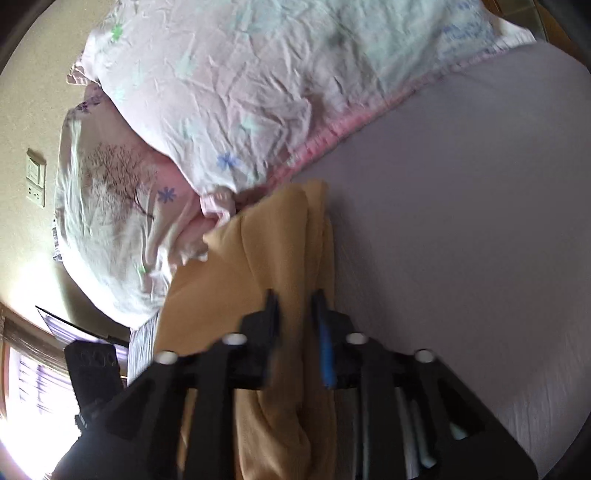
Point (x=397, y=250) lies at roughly 131 mm from the camera.
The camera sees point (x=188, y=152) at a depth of 196 mm.
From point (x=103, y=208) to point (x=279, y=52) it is 301 mm.
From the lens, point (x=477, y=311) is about 81 mm away.
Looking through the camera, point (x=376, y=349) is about 73 mm away.
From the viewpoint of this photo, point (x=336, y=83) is 153 mm away.
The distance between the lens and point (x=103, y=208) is 235 mm.
